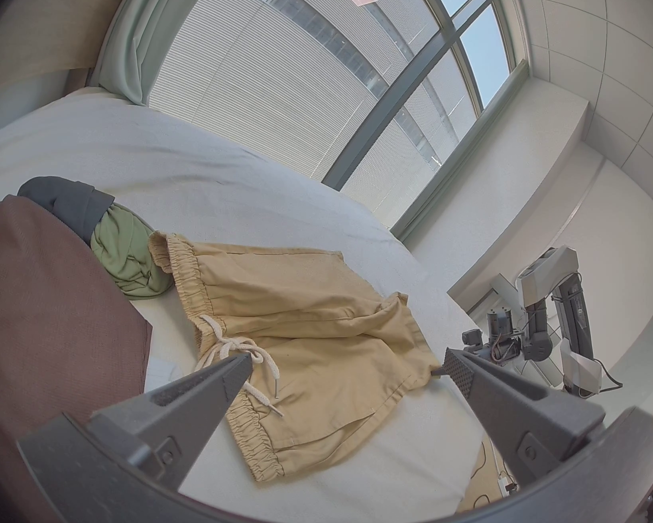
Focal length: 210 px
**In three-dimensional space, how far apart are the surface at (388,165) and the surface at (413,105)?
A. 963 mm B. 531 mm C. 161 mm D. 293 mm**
B.

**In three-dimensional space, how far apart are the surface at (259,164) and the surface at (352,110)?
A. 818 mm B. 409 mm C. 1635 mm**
A.

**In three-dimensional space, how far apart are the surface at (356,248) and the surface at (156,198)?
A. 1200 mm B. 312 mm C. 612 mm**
C.

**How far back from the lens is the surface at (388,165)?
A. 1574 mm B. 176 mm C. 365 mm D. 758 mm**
A.

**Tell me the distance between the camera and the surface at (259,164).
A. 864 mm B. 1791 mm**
A.

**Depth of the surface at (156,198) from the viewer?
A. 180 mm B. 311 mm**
B.

